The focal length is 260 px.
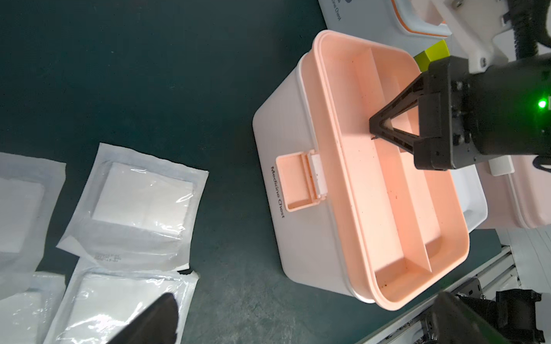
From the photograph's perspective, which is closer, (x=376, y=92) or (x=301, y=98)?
(x=301, y=98)

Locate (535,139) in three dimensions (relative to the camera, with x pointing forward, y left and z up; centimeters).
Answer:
(13.5, -15.3, 1.8)

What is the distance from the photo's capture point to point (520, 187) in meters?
0.376

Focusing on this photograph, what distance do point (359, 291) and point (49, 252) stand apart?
24.7 centimetres

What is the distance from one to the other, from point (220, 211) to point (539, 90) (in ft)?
0.921

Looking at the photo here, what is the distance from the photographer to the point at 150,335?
86mm

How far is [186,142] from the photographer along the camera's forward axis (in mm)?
297

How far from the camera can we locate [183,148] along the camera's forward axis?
0.294m

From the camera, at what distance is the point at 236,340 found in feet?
0.905

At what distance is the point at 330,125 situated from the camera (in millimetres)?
197

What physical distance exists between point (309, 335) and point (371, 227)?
15.4 cm

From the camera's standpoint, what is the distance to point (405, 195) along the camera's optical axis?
255 millimetres

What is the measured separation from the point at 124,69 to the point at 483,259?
70.6 centimetres

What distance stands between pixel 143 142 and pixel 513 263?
2.655 ft

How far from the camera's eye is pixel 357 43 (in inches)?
9.47

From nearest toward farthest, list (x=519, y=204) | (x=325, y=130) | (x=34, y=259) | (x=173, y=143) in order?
(x=325, y=130), (x=34, y=259), (x=173, y=143), (x=519, y=204)

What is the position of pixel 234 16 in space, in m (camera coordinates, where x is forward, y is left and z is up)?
(0.361, 0.054, 0.201)

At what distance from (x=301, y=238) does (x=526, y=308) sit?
14.41 inches

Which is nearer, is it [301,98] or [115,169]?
[301,98]

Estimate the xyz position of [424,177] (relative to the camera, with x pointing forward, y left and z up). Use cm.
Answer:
(27.8, -17.1, -0.6)

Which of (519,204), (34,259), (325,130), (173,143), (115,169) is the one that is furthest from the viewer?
(519,204)

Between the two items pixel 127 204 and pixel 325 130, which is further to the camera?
pixel 127 204

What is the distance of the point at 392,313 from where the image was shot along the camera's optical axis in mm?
374
